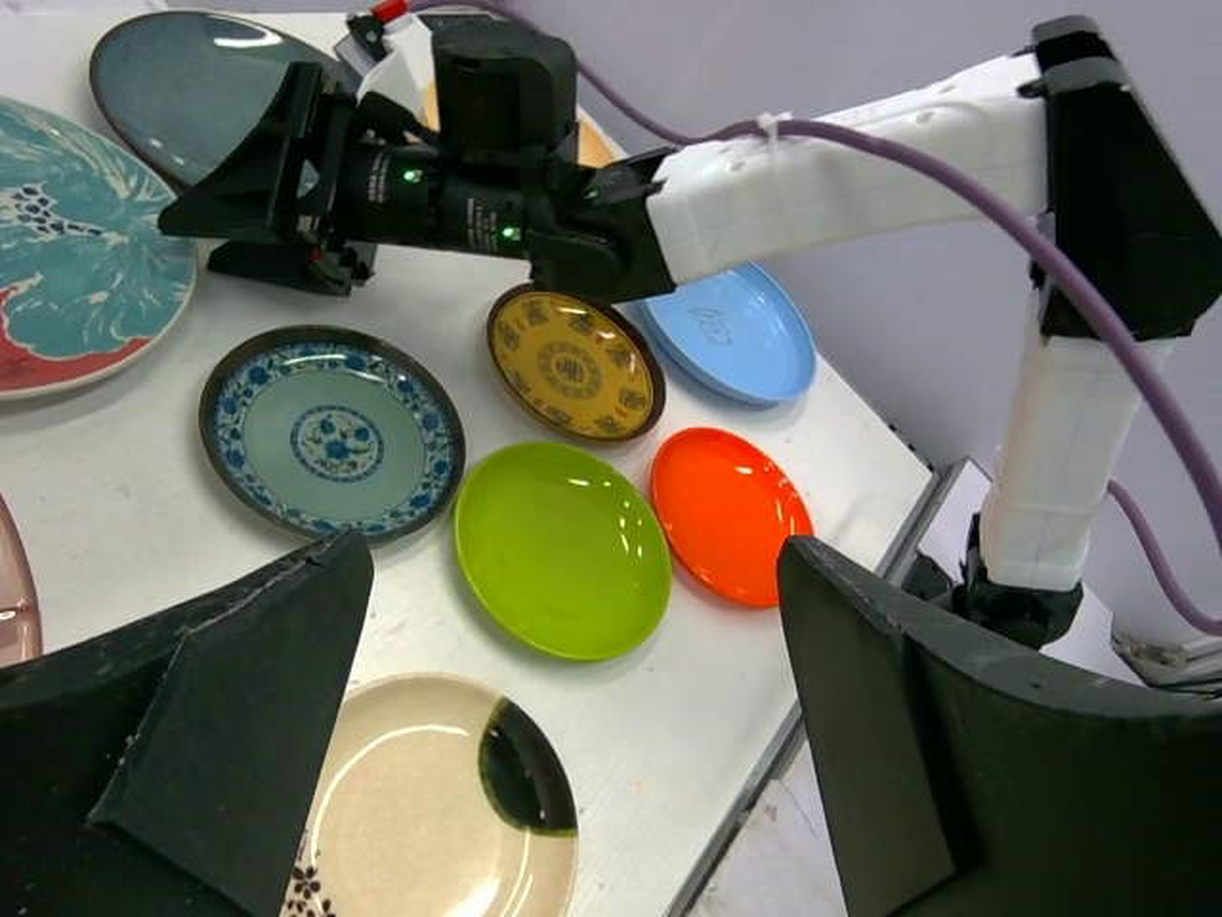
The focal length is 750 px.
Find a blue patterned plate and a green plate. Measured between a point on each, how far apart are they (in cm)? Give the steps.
Blue patterned plate: at (333, 434), depth ≈ 44.6 cm
Green plate: at (562, 543), depth ≈ 48.1 cm
Difference across the image ≈ 15.1 cm
Depth difference = 48.1 - 44.6 = 3.5 cm
Straight-line distance = sqrt(difference across the image^2 + depth difference^2) = sqrt(15.1^2 + 3.5^2) = 15.5 cm
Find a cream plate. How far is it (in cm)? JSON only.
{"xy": [443, 816], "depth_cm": 36.2}
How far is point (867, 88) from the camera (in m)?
0.695
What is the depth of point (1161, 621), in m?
0.760
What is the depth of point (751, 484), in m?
0.599
